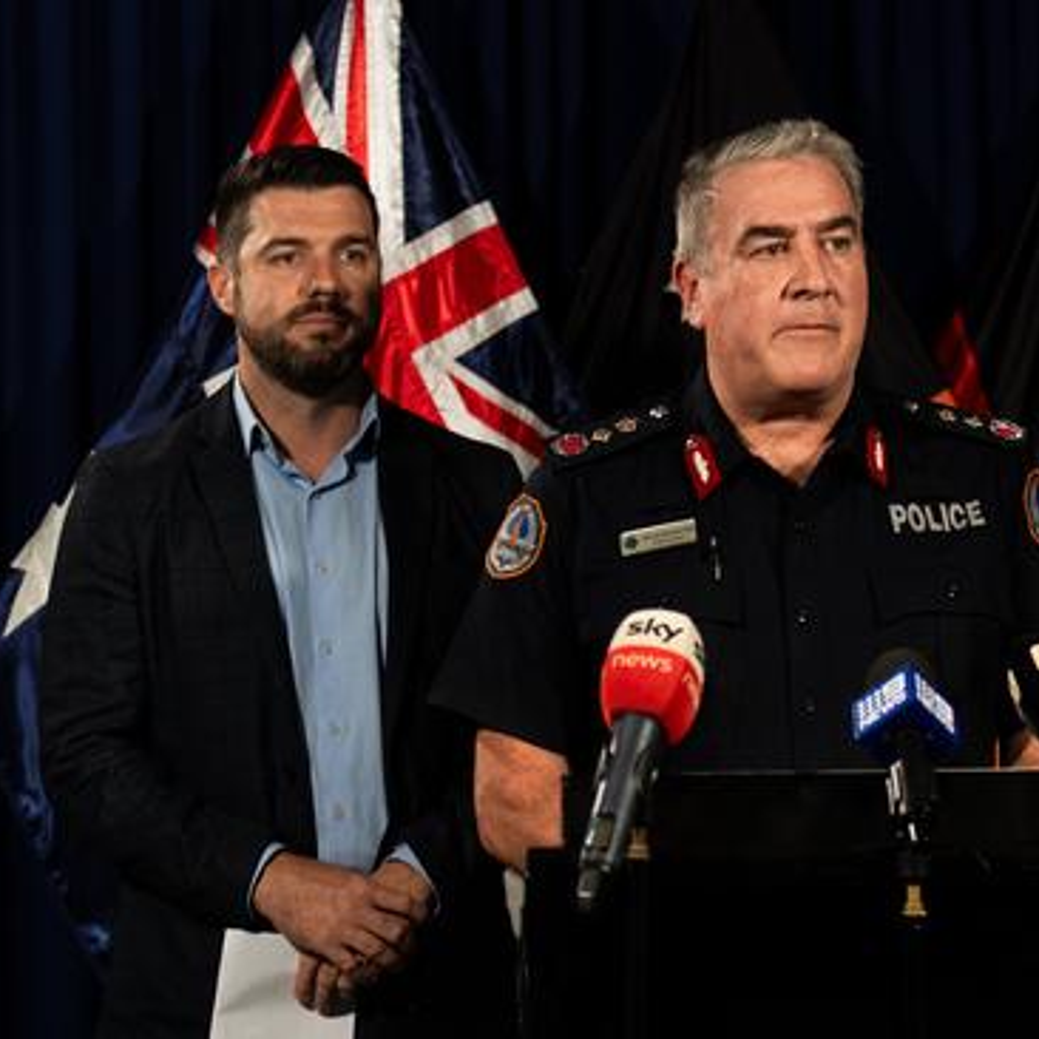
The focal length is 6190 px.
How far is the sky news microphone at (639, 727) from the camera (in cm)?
442.7
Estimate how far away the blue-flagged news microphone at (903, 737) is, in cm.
448.6
